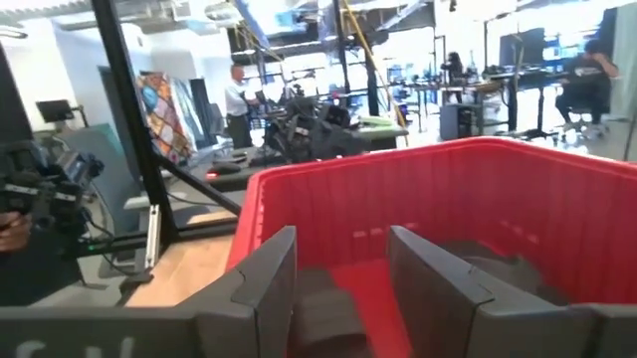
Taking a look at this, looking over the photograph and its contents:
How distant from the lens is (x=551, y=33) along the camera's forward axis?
16.322 feet

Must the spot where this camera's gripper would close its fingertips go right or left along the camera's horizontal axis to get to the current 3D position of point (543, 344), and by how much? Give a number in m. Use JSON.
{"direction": "right", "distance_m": 0.022}

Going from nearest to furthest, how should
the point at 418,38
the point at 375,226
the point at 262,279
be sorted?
the point at 262,279 < the point at 375,226 < the point at 418,38

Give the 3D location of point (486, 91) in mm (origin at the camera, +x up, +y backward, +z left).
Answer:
(1359, -4808, -2567)

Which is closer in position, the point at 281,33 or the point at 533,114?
the point at 533,114

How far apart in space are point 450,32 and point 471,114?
5.614ft

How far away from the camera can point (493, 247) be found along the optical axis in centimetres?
59.5

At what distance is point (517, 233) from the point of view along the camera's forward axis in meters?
0.536

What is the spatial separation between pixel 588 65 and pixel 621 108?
30.55 inches

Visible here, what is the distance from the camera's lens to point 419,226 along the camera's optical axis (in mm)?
609

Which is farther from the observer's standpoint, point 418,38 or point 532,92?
point 418,38

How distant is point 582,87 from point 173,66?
6.468 meters

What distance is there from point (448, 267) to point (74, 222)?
39.08 inches

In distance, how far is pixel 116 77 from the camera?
691 millimetres

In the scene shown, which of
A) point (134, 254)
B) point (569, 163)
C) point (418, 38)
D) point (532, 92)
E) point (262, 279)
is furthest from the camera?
point (418, 38)

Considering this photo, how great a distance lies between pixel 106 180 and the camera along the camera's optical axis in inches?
63.11

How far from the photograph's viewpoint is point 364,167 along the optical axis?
57.7cm

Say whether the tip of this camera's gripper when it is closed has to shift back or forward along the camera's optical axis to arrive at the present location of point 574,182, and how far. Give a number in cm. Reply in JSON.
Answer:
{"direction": "forward", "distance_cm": 30.5}

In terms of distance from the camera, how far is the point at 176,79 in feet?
18.651

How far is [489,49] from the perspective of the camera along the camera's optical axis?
5.342 meters

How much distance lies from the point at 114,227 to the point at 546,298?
1.644 meters

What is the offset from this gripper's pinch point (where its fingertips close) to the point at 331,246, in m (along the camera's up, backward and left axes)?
(-0.100, -0.494, -0.021)

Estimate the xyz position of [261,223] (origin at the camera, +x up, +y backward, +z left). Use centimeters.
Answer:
(-4.6, -36.5, 6.1)

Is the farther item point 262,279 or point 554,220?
point 554,220

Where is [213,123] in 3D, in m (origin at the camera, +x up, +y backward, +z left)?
(1.034, -5.671, 1.785)

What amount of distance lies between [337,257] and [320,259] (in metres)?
0.032

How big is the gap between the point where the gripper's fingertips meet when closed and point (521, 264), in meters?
0.433
